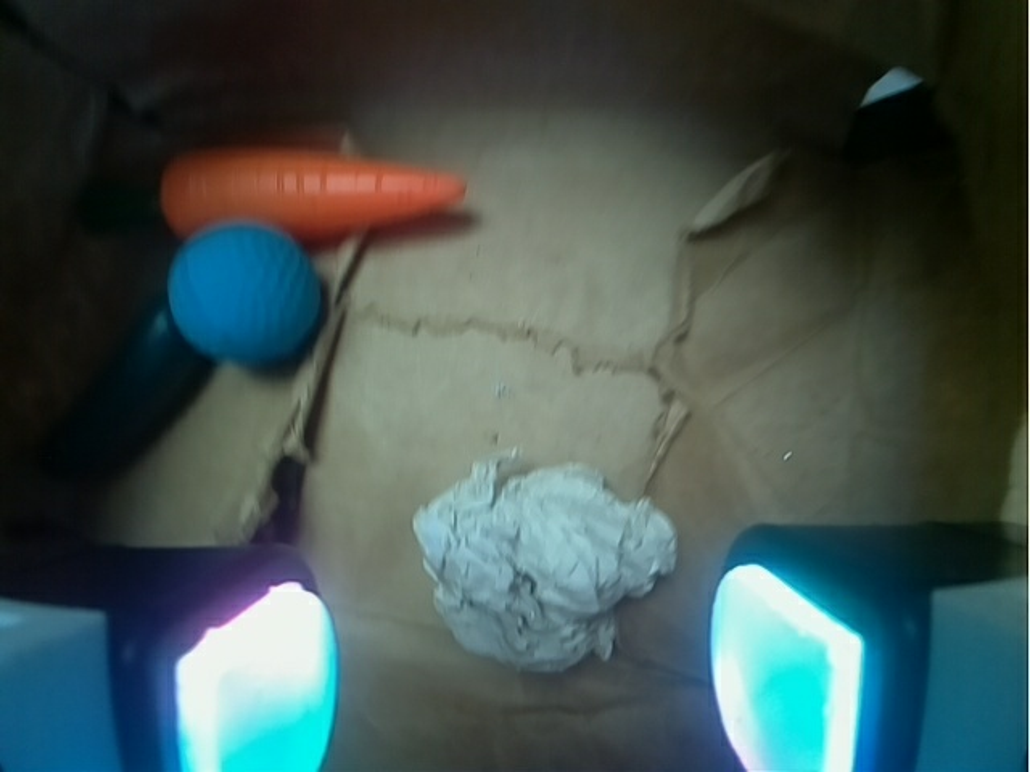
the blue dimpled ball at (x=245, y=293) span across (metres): 0.039
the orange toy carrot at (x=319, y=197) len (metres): 0.089
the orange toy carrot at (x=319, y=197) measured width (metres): 0.025
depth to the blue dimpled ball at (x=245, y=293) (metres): 0.134
